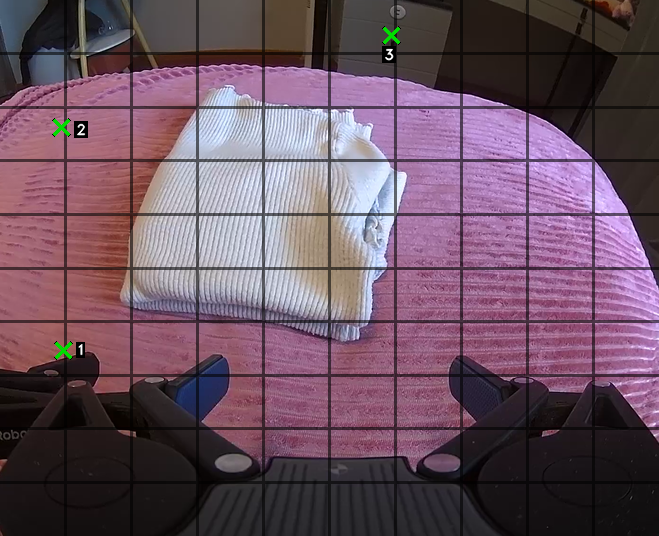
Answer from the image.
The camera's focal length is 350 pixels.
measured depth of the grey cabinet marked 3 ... 1108 millimetres
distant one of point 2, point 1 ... Point 2
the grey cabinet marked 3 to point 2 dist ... 1156 millimetres
